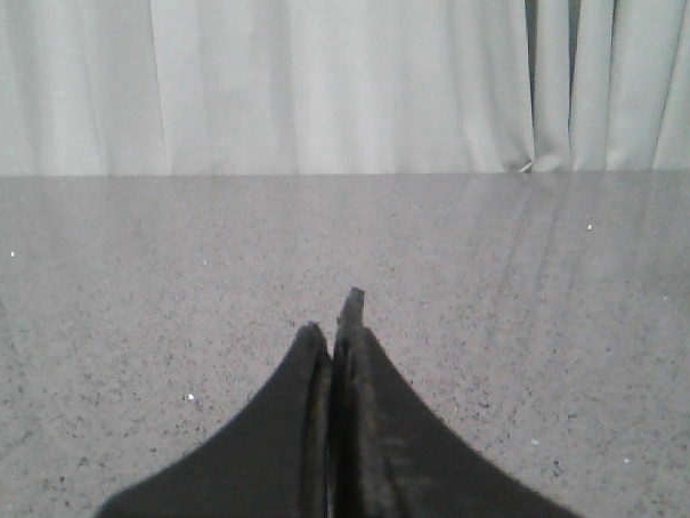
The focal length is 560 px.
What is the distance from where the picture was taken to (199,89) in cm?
75.0

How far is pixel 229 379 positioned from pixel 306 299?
0.371 ft

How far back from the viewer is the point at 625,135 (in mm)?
806

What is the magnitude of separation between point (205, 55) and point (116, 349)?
480 millimetres

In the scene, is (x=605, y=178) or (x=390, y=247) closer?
(x=390, y=247)

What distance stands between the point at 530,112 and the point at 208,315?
0.565 metres

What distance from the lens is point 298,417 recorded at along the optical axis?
77 millimetres

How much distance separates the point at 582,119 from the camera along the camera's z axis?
79.1 cm

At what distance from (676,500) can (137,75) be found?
735 millimetres

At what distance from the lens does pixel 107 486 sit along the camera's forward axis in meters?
0.274

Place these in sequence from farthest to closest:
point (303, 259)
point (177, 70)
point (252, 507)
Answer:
point (177, 70) → point (303, 259) → point (252, 507)

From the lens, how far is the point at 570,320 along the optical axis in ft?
1.381

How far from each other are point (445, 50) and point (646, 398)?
550 mm

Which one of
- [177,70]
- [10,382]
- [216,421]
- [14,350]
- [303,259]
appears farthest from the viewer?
[177,70]

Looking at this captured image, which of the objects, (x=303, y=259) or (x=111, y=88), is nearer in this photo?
(x=303, y=259)

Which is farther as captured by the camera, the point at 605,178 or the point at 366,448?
the point at 605,178

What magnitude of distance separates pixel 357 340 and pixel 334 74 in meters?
0.710

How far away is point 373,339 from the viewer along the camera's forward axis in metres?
0.108

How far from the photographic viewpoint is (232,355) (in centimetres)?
37.6

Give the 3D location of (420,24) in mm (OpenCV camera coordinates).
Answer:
(99, -309, 730)

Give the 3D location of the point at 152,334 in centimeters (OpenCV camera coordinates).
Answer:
(-13.7, 5.4, 40.1)

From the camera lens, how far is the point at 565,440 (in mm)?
304

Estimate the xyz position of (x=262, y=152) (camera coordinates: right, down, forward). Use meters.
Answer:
(-0.117, -0.152, 0.793)
